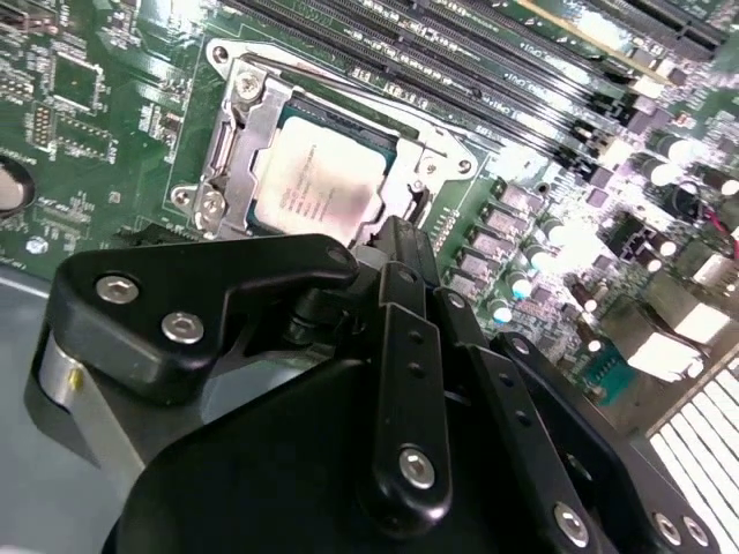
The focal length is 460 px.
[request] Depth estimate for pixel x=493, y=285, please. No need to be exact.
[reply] 20 centimeters or so.
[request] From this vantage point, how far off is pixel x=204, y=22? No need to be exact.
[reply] It's 15 centimeters away.
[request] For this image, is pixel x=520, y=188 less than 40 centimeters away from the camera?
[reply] yep
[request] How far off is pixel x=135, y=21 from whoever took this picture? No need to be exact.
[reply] That's 15 centimeters.
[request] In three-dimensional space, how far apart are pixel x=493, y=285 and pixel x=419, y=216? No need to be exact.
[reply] Somewhere around 5 centimeters.
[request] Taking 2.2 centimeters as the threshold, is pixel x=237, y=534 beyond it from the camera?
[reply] yep
